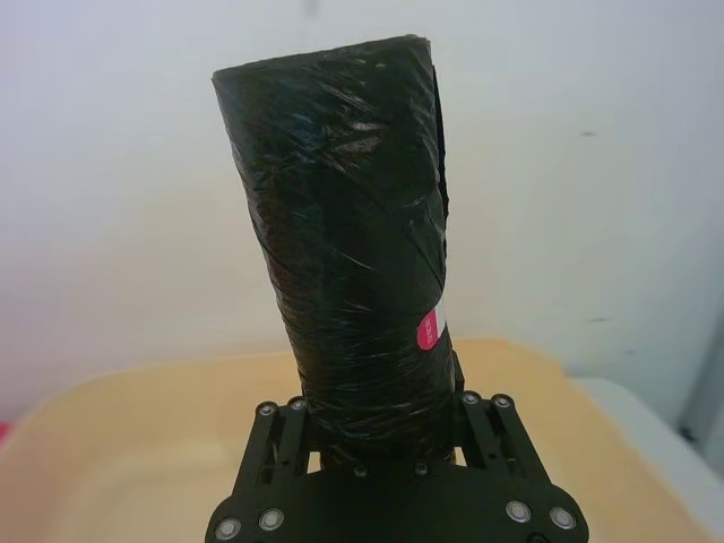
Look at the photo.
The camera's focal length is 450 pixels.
(1) I'm trying to figure out if the surface at (705,140) or the surface at (364,216) is closer to the camera. Which? Tell me briefly.
Solution: Closer: the surface at (364,216)
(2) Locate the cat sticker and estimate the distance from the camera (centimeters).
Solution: This image doesn't seem to have a cat sticker in it.
